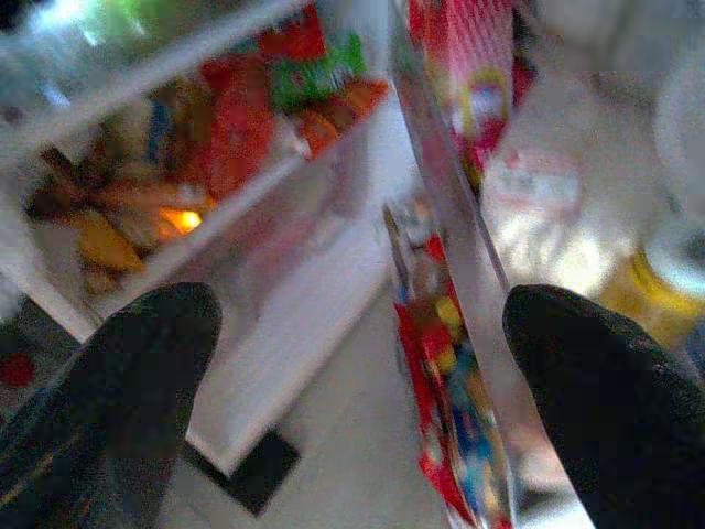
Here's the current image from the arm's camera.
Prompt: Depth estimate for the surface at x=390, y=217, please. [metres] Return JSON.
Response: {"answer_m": 0.864}

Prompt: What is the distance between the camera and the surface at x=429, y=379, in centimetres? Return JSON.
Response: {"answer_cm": 70.3}

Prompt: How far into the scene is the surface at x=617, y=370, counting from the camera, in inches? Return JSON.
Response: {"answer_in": 2.7}

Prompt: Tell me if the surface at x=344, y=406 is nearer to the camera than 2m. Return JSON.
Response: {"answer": true}

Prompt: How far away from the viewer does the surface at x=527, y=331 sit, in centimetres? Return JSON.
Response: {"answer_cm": 9.6}

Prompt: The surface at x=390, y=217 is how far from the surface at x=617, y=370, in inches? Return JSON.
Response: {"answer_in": 31.5}

